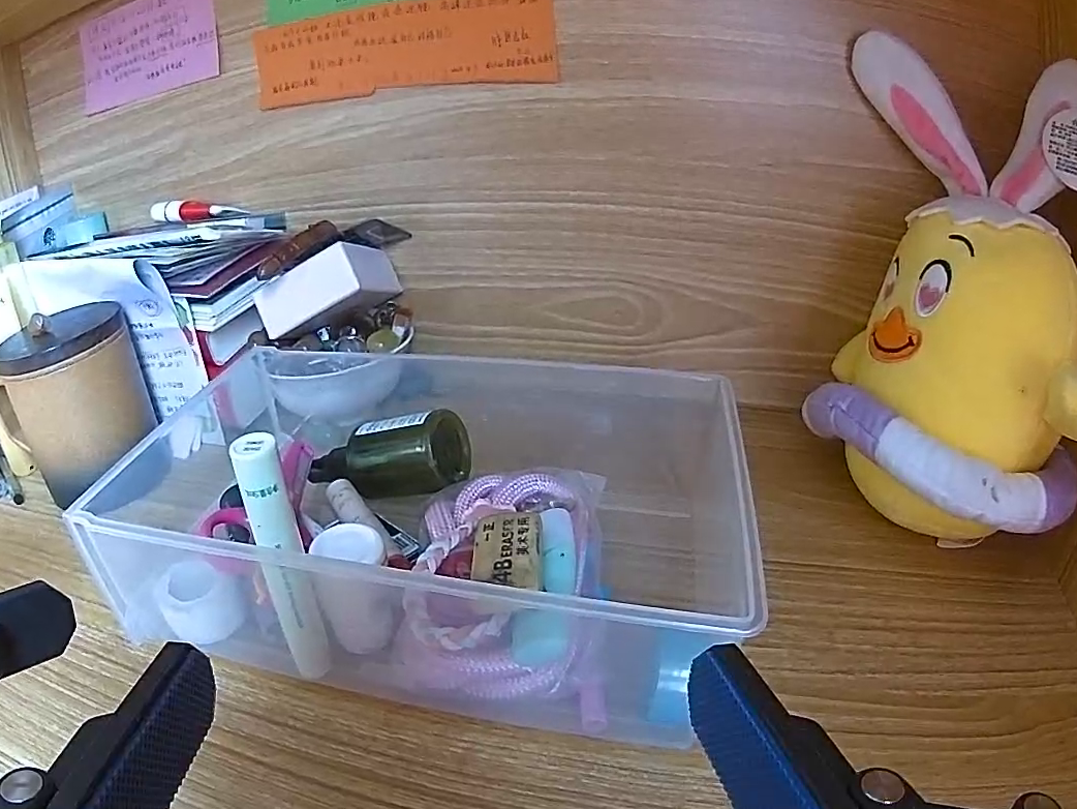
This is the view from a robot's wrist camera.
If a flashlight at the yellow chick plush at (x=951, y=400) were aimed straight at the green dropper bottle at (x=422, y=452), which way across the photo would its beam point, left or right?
left
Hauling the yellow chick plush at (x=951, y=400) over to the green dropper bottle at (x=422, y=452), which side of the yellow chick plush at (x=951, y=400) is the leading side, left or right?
left
